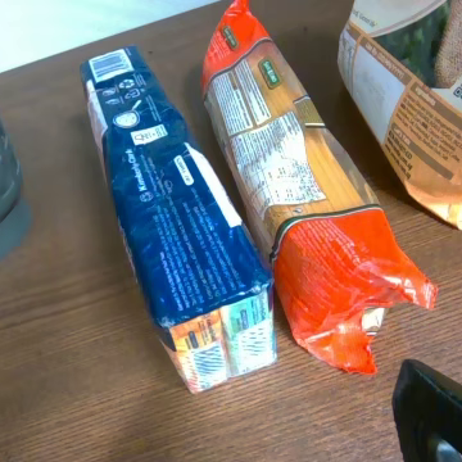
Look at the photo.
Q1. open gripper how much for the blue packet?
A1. About 5.7 cm.

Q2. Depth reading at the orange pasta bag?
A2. About 22.6 cm.

